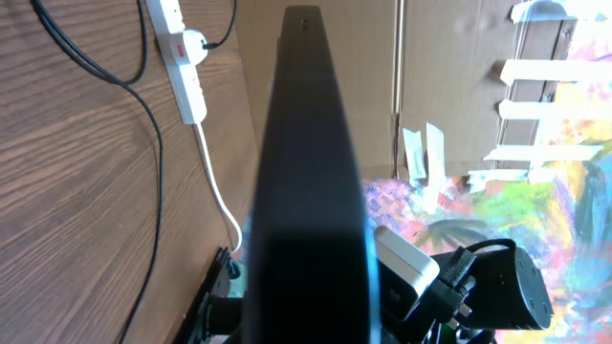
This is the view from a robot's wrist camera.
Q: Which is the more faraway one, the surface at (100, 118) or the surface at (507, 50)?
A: surface at (507, 50)
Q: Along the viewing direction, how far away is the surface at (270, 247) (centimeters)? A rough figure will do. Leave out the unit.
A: 4
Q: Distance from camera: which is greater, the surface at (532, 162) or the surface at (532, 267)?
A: surface at (532, 162)
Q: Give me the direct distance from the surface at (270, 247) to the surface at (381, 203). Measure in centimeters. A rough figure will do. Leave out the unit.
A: 104
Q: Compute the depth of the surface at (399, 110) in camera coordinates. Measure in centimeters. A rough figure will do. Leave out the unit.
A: 89
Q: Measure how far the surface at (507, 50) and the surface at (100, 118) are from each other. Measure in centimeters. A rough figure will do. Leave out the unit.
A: 91
